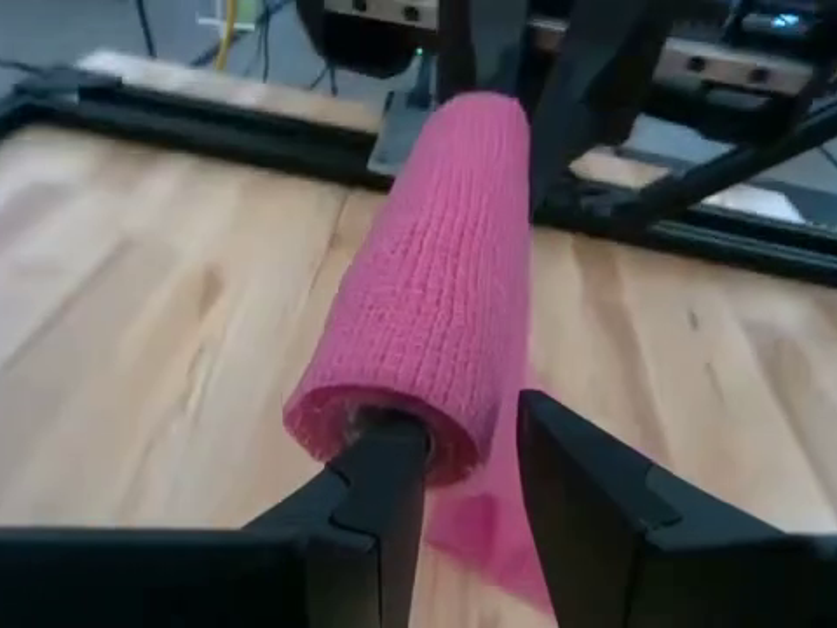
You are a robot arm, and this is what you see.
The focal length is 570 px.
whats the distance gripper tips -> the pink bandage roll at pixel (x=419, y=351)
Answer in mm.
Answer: 24
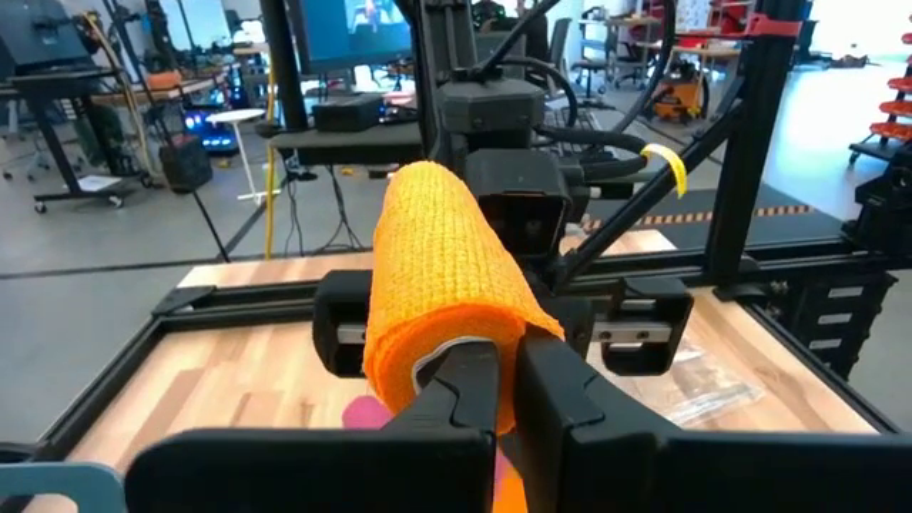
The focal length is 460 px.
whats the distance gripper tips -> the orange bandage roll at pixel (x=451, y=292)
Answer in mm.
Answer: 22
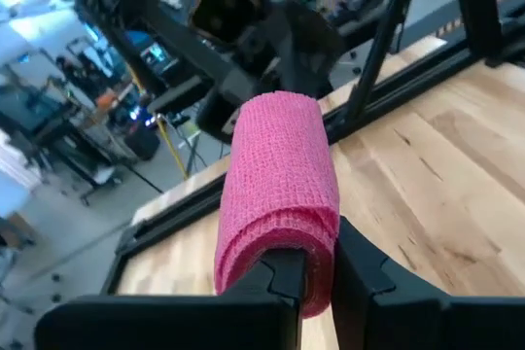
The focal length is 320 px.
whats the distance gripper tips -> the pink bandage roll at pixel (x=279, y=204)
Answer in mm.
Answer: 26
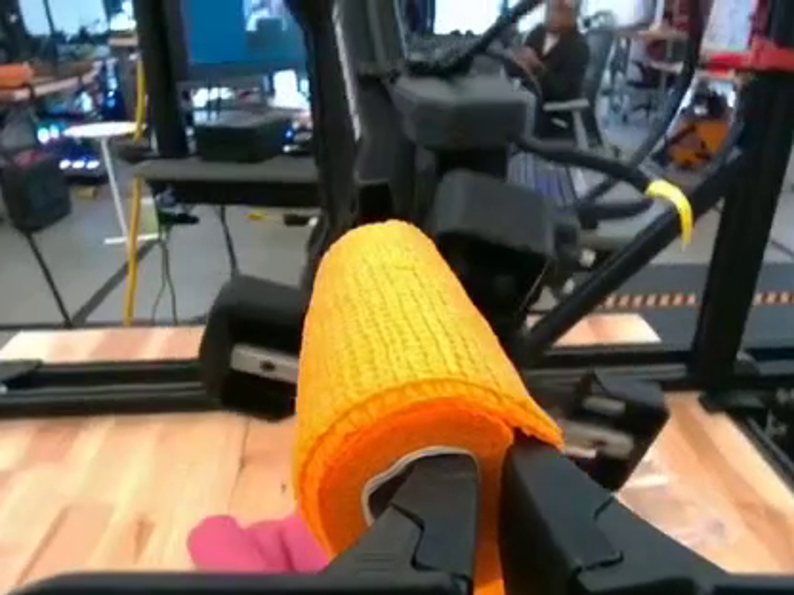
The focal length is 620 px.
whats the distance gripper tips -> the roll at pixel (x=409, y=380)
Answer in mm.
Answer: 23
